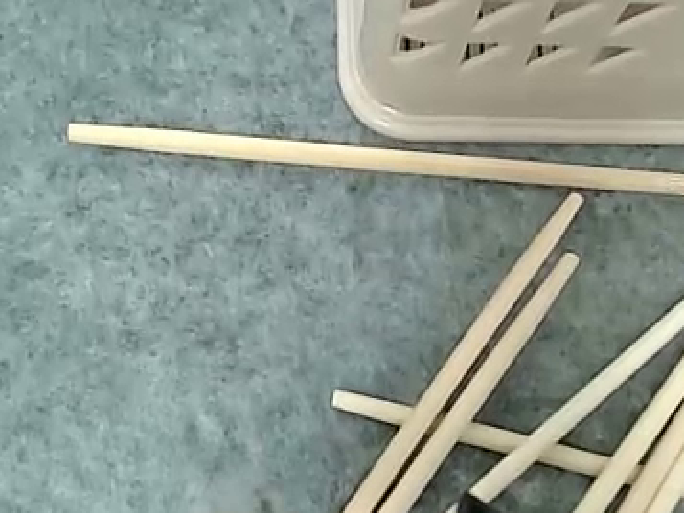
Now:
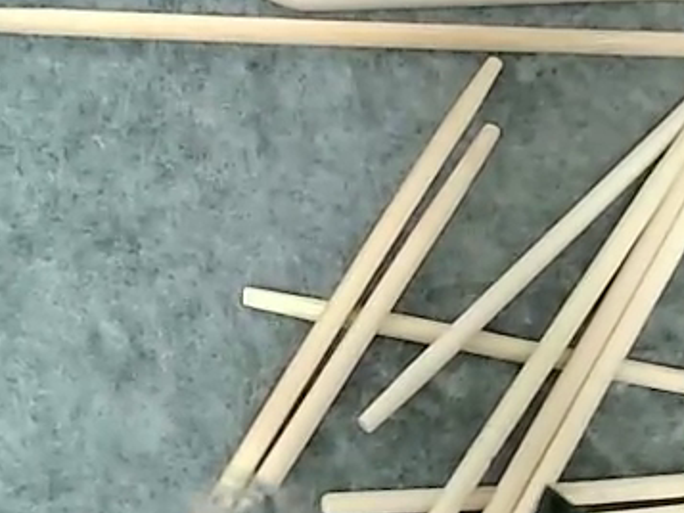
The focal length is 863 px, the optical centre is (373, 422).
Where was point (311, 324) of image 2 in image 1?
[396, 428]
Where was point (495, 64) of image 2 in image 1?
[576, 199]
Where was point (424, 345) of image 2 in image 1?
[502, 454]
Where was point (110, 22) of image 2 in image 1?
[224, 143]
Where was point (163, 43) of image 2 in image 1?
[271, 164]
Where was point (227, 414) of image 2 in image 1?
[312, 509]
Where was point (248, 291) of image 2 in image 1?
[337, 394]
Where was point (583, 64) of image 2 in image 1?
[655, 202]
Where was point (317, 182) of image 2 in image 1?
[405, 297]
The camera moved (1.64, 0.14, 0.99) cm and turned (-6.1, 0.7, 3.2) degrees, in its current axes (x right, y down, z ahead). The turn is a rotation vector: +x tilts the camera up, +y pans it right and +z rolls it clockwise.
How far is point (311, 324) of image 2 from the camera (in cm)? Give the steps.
Match in image 1: (396, 428)
Lens distortion: small
With the camera's turn undone = (396, 428) rotated by (6.1, -0.7, -3.2) degrees = (383, 335)
Parallax in x = 383 - 311 = 72 px
Pixels from centre = 383 - 373 = 10 px
Depth = (focal length * move right - pixels from centre * move ahead) / parallax = (863 * 1.64 - 10 * 0.99) / 72 = (1415.32 - 9.9) / 72 = 1405.42 / 72 = 19.5 cm
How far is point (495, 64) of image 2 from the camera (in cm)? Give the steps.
Match in image 1: (576, 199)
Lens distortion: small
With the camera's turn undone = (576, 199) rotated by (6.1, -0.7, -3.2) degrees = (556, 87)
Parallax in x = 556 - 495 = 61 px
Pixels from centre = 556 - 373 = 183 px
Depth = (focal length * move right - pixels from centre * move ahead) / parallax = (863 * 1.64 - 183 * 0.99) / 61 = (1415.32 - 181.17) / 61 = 1234.15 / 61 = 20.2 cm
